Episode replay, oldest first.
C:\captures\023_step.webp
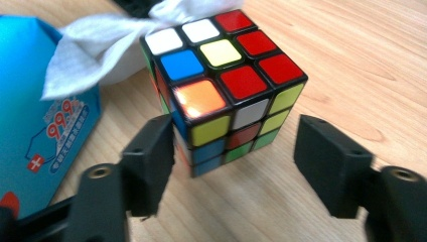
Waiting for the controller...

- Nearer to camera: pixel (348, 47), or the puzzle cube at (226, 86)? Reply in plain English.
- The closer one is the puzzle cube at (226, 86).
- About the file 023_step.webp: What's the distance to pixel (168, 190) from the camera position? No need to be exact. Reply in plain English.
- The camera is 120 millimeters from pixel (168, 190).
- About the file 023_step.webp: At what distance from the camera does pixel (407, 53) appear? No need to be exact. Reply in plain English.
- The depth is 195 millimeters.
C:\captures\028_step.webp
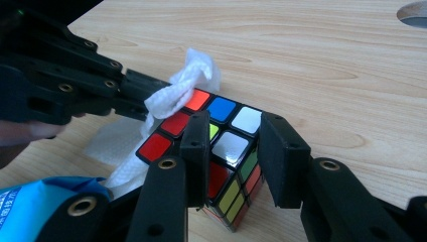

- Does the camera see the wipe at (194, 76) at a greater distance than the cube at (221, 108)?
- Yes
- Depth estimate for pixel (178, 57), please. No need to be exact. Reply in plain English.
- It's about 271 millimeters away.
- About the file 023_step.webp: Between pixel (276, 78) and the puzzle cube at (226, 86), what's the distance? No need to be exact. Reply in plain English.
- roughly 19 millimeters
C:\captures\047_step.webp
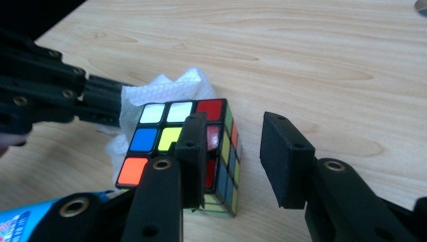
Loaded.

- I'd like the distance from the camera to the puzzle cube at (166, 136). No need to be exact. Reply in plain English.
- Roughly 108 millimeters from the viewpoint.
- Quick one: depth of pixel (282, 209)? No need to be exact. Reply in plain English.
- Its depth is about 139 millimeters.
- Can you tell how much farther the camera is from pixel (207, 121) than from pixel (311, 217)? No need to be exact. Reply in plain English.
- by 42 millimeters
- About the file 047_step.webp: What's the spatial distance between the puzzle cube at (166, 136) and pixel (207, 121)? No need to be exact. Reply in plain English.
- 22 millimeters
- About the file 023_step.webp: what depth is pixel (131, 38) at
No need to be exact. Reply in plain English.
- Maybe 109 millimeters.
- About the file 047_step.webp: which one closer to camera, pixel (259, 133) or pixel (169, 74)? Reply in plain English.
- The nearer one is pixel (259, 133).
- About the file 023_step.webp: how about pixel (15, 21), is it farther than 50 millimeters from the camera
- Yes
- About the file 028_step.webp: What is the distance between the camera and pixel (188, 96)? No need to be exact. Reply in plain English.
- Depth: 124 millimeters.
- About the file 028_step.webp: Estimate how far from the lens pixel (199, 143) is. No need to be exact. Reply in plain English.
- 72 millimeters.
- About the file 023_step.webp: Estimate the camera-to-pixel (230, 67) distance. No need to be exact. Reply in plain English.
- Depth: 83 millimeters.
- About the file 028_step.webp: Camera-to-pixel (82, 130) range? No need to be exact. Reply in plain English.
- Looks like 232 millimeters.
